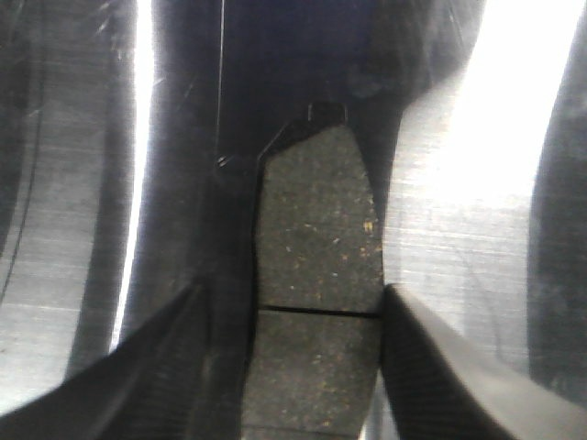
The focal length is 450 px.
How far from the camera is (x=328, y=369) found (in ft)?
0.386

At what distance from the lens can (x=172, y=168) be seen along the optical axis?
0.410 ft

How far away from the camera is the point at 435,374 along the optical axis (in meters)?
0.081

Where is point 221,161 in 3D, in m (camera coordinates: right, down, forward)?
(-0.020, -0.012, 0.126)

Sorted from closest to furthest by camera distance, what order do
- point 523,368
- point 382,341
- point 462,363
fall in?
point 462,363 → point 382,341 → point 523,368

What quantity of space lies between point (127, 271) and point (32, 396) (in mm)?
45

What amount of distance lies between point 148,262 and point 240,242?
0.085 ft

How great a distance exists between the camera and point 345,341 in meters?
0.116

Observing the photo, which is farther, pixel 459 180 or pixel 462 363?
pixel 459 180

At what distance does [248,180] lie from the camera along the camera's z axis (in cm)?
12.7

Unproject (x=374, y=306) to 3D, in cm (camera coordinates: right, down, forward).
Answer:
(2.0, 2.5, 11.4)

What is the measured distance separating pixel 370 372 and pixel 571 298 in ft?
0.217

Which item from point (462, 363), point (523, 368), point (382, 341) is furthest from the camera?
point (523, 368)

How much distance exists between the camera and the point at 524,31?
13.1cm

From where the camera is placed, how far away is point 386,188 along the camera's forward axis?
0.430 feet

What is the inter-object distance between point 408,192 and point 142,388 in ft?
0.284

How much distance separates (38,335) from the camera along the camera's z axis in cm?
12.4

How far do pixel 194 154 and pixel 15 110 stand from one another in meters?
0.048

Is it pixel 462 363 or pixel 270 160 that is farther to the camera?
pixel 270 160

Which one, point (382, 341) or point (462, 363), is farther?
point (382, 341)

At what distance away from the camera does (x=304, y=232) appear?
4.59 inches

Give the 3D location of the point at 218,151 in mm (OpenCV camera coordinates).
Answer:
(-21, -15, 126)

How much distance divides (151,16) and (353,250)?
0.272 feet
